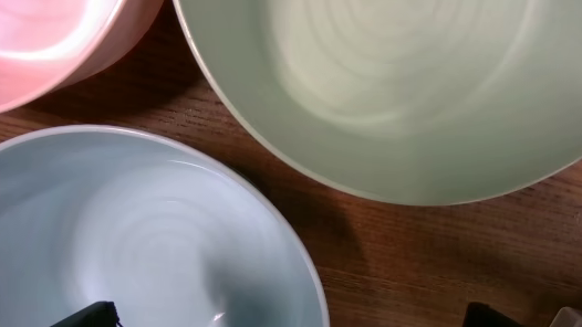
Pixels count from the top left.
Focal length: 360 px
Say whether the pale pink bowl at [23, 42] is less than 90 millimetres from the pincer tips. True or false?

false

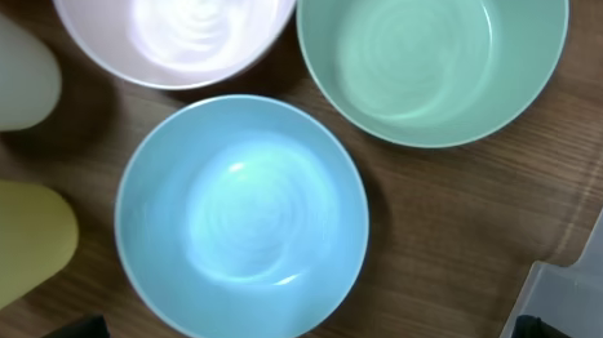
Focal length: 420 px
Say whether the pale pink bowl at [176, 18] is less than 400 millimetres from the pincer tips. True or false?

true

